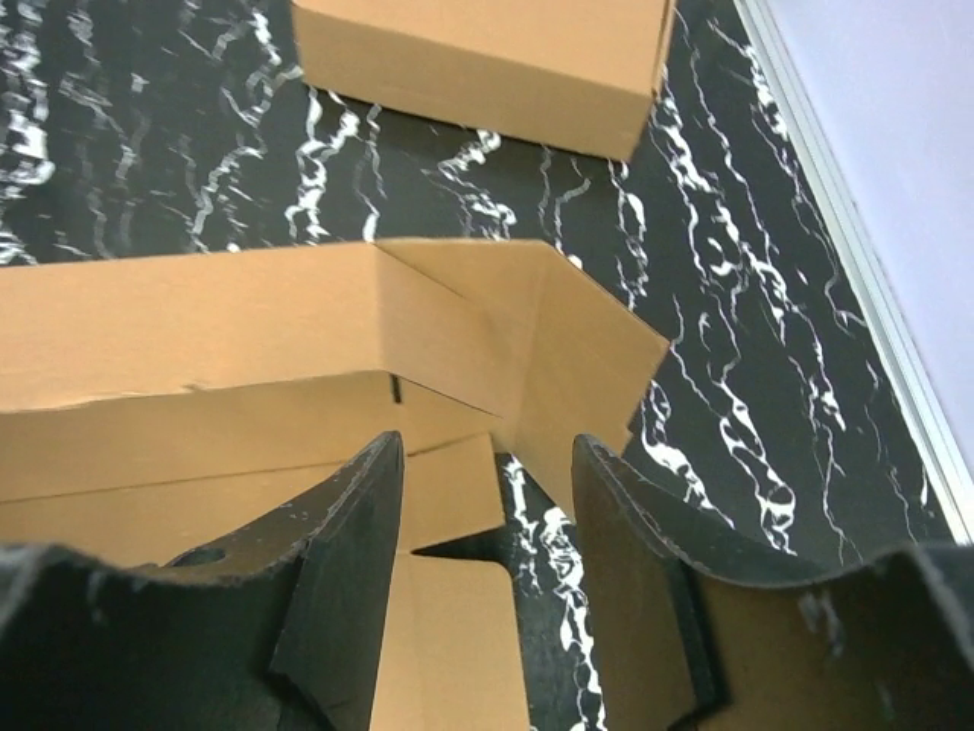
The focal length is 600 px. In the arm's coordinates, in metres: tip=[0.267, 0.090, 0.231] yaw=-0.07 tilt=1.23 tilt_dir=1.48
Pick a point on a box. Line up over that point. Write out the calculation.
Box: pixel (553, 72)
Where the gripper would land: (468, 534)
Offset right in the picture ~ 0.053 m
Offset up in the picture ~ 0.298 m
Picture right, in the arm's axes = (cos(yaw), sin(yaw)) = (cos(-0.07), sin(-0.07)) = (0.998, -0.070)
Picture up, in the arm's axes = (-sin(yaw), cos(yaw)) = (0.070, 0.998)
Move = offset right * picture right + offset up * picture up = 0.053 * (0.998, -0.070) + 0.298 * (0.070, 0.998) = (0.074, 0.294) m
Target = tip + move = (0.267, 0.090) + (0.074, 0.294) = (0.341, 0.384) m
Distance to move = sqrt(0.074**2 + 0.294**2) = 0.303 m
Lined up already (within 0.02 m)? 0.303 >= 0.02, so no
